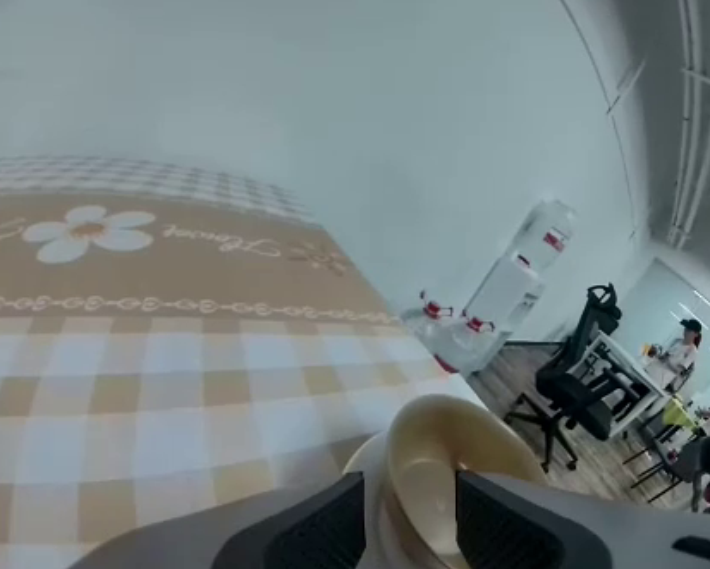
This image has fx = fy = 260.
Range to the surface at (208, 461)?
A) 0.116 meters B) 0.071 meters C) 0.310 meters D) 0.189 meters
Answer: A
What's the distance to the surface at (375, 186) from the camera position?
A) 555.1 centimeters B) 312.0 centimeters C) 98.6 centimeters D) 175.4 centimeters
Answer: C
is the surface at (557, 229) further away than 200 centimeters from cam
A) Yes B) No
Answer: B
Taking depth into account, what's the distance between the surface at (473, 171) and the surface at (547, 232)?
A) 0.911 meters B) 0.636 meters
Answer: B
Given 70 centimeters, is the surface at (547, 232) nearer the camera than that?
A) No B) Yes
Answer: A
